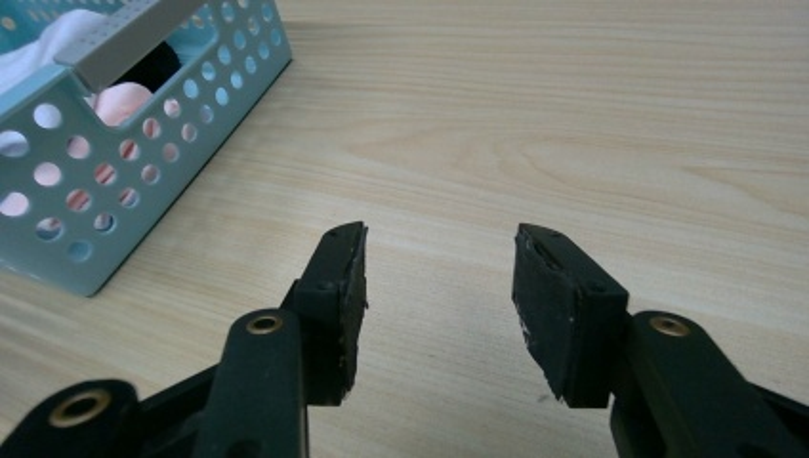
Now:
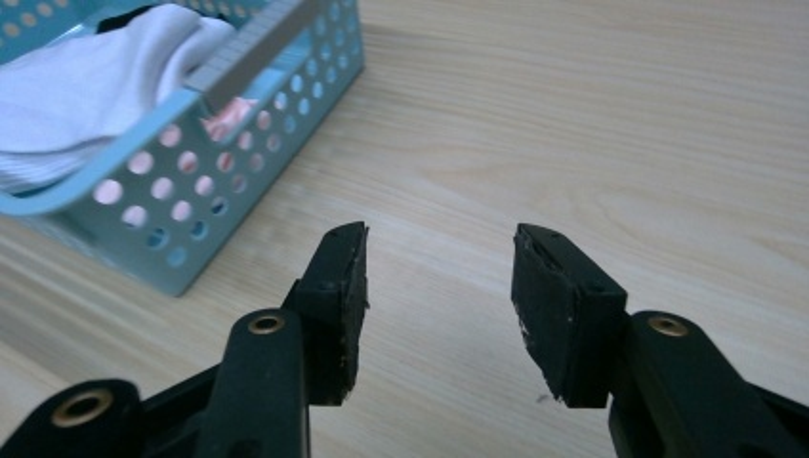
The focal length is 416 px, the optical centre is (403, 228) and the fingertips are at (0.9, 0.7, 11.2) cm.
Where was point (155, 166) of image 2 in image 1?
[33, 150]
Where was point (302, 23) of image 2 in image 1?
[199, 2]
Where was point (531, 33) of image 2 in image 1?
[456, 10]
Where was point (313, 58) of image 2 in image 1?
[225, 45]
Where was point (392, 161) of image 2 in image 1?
[317, 141]
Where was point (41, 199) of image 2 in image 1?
out of view
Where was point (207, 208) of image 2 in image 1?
[112, 199]
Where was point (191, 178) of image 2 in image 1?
[86, 165]
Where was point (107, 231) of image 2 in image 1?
out of view
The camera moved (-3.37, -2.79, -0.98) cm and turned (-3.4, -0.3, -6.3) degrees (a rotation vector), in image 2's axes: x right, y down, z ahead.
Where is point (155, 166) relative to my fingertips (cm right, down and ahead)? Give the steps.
Same point in image 1: (33, 150)
Lens distortion: small
Without the rotation = (33, 150) rotated by (3.4, 0.3, 6.3) degrees = (43, 84)
Parallax in x = 43 - 155 = -112 px
Pixels from centre = 43 - 403 = -360 px
Depth = (focal length * move right - pixels from centre * move ahead) / parallax = (416 * (-3.37) - (-360) * (-0.98)) / (-112) = (-1401.92 - 352.8) / (-112) = -1754.72 / (-112) = 15.7 cm
Right of the camera = (x - centre x) * depth / focal length = (155 - 403) * 15.7 / 416 = -9.4 cm
Down from the camera = (y - centre y) * depth / focal length = (166 - 228) * 15.7 / 416 = -2.3 cm
Offset = (right, down, depth) - fingertips = (-9.4, -2.3, 15.7) - (0.9, 0.7, 11.2) = (-10.3, -3.0, 4.5) cm
Between the fingers? no
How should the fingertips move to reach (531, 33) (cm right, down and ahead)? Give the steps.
Same point in image 1: (456, 10)
Lens distortion: small
Without the rotation = (456, 10) rotated by (3.4, 0.3, 6.3) degrees = (486, -15)
Parallax in y = -15 - 33 = -48 px
Pixels from centre = -15 - 228 = -243 px
Depth = (focal length * move down - pixels from centre * move ahead) / parallax = (416 * (-2.79) - (-243) * (-0.98)) / (-48) = (-1160.64 - 238.14) / (-48) = -1398.78 / (-48) = 29.1 cm
Right of the camera = (x - centre x) * depth / focal length = (531 - 403) * 29.1 / 416 = 9.0 cm
Down from the camera = (y - centre y) * depth / focal length = (33 - 228) * 29.1 / 416 = -13.6 cm
Offset = (right, down, depth) - fingertips = (9.0, -13.6, 29.1) - (0.9, 0.7, 11.2) = (8.1, -14.3, 17.9) cm
Between the fingers? no
